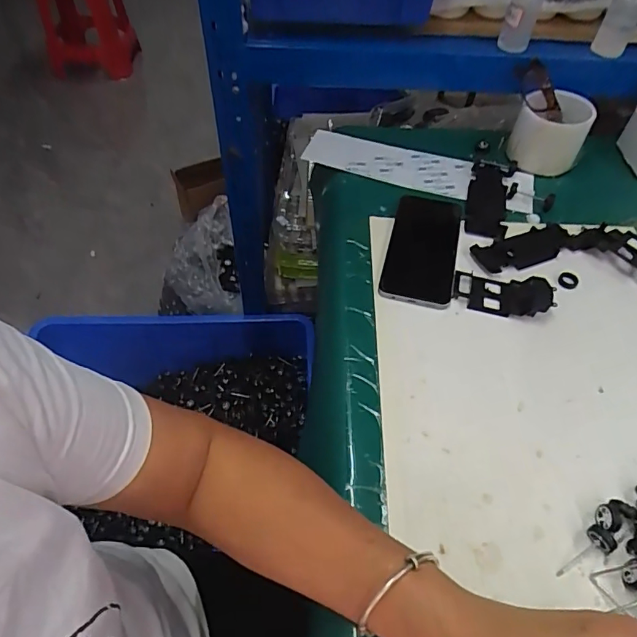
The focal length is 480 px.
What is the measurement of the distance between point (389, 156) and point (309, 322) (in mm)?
481

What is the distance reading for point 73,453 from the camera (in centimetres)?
24.7

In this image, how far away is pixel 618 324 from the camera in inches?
19.16

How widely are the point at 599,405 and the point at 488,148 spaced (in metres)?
0.382

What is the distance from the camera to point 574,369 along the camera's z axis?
0.447m

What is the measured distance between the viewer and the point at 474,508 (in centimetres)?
37.1

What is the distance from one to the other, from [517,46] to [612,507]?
0.549 metres

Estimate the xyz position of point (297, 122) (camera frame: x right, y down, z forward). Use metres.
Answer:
(-0.045, -0.421, 1.032)

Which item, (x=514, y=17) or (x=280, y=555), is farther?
(x=514, y=17)

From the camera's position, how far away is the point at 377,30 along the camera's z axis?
24.68 inches

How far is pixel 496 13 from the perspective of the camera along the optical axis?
2.080 ft

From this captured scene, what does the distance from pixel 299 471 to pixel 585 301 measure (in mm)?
356

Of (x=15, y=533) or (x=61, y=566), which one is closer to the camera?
(x=15, y=533)

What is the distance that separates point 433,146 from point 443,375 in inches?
14.42

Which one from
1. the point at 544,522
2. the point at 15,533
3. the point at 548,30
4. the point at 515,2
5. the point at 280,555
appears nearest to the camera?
the point at 15,533

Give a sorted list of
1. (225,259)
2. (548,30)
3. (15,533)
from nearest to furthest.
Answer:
(15,533) < (548,30) < (225,259)

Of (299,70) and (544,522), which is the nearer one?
(544,522)

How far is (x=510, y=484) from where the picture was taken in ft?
1.254

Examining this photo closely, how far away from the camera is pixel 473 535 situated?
14.14 inches

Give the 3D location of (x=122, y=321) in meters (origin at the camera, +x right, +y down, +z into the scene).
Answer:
(-0.418, 0.007, 1.027)

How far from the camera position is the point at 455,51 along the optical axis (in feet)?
2.056

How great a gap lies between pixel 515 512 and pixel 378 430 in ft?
0.393

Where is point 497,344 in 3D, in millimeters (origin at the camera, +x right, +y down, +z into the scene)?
(170, 25, 459)
